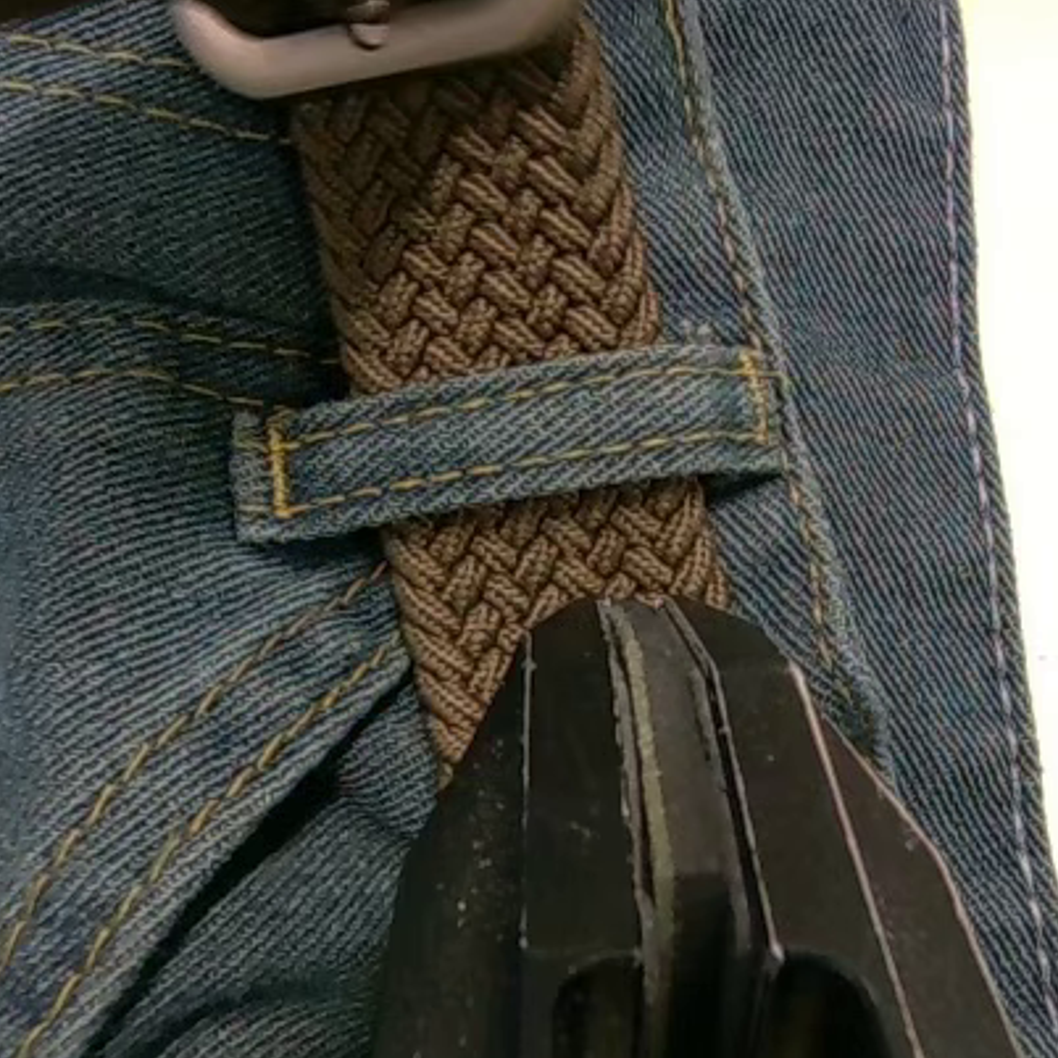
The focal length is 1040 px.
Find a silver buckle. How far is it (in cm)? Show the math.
Pixel: (251, 75)
Opposite edges: (190, 54), (574, 3)
Size in pixels = sqrt((574 - 190)^2 + (54 - 3)^2) = 387 px
Actual size ≈ 3.2 cm
Distance from the camera = focal length * actual size / size in pixels = 1040 * 3.2 / 387 = 8.6 cm
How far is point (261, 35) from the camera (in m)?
0.083
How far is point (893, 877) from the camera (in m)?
0.061
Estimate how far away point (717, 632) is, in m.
0.081
